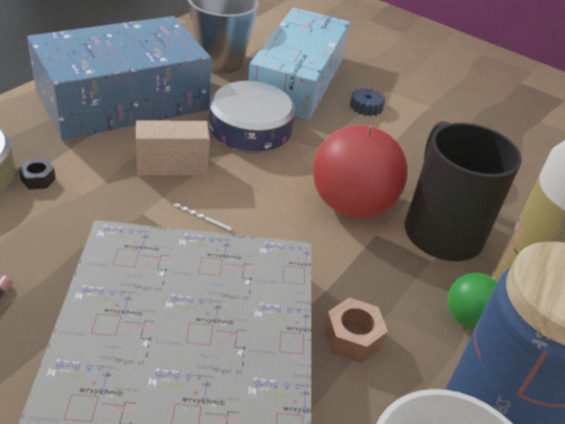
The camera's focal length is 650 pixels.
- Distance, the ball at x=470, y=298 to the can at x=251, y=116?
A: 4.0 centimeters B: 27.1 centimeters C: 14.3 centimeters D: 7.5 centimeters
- B
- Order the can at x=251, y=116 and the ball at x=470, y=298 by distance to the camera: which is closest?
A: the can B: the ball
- B
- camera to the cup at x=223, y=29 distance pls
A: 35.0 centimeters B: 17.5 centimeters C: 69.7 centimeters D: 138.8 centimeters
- C
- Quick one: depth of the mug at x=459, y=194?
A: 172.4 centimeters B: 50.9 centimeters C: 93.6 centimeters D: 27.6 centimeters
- B
